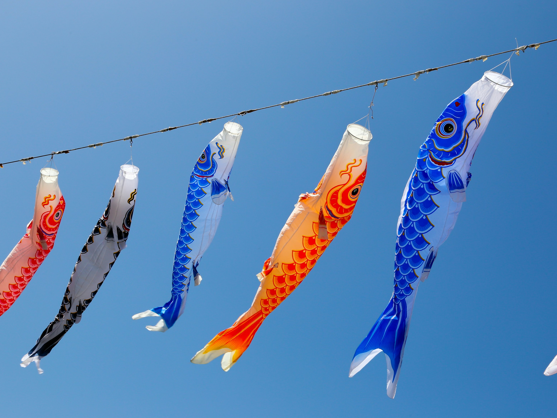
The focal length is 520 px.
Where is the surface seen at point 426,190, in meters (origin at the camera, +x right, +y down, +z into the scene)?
(0.97, -0.12, 3.37)

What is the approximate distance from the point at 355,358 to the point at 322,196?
3.82 ft

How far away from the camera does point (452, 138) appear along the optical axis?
11.1 feet

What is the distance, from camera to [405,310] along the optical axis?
3.43 metres

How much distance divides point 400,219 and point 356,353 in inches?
36.4

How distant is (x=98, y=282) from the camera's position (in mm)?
5022

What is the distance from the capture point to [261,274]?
405cm

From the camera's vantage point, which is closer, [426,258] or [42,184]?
[426,258]

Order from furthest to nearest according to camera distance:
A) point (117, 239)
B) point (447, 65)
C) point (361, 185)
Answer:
point (117, 239) → point (361, 185) → point (447, 65)

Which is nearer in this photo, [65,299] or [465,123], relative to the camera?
[465,123]

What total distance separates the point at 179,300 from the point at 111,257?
0.76 meters

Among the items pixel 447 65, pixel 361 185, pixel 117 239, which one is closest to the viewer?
pixel 447 65

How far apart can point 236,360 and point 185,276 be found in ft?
4.32

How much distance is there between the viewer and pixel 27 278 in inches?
223

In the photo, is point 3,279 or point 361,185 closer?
point 361,185

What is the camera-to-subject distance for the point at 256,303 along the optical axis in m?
4.07

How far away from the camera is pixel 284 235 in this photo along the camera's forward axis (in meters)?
3.93

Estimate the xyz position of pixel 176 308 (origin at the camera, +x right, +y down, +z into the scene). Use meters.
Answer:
(-0.99, 0.97, 5.14)

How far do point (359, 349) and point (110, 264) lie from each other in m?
2.69

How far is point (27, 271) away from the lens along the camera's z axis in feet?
18.4

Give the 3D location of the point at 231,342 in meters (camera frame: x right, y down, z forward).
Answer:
(-0.36, 1.02, 4.01)

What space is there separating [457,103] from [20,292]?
4.91 meters

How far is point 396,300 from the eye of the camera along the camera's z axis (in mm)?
3443
